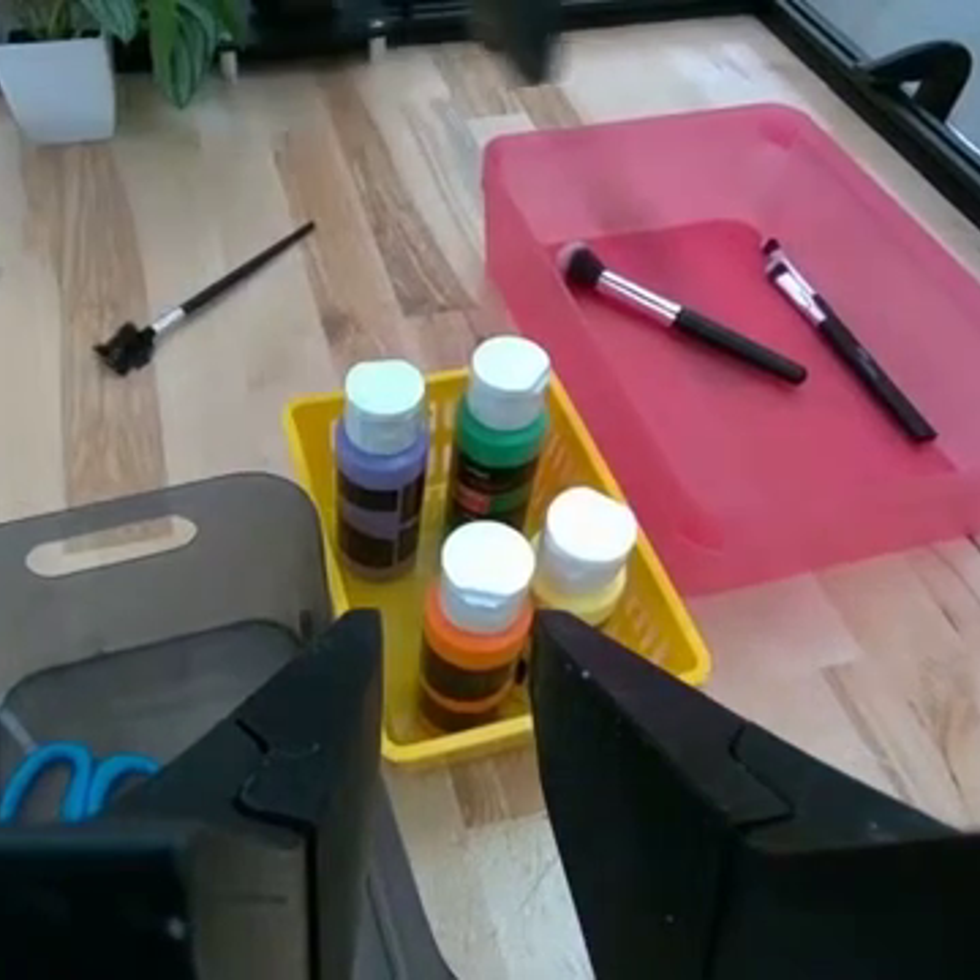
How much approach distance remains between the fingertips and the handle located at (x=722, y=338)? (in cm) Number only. 35.4
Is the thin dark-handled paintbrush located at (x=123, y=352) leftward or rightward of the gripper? left
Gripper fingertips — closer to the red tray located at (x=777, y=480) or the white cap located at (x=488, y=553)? white cap
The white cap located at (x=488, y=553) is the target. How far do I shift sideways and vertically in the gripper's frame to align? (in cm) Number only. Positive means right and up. 2.1, -5.1
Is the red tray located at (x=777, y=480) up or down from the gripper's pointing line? down
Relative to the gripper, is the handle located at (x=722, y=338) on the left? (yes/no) no
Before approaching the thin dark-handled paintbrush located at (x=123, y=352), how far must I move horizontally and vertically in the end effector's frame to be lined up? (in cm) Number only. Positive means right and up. -13.8, -3.4
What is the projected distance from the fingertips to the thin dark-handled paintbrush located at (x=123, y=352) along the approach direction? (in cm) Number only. 34.3
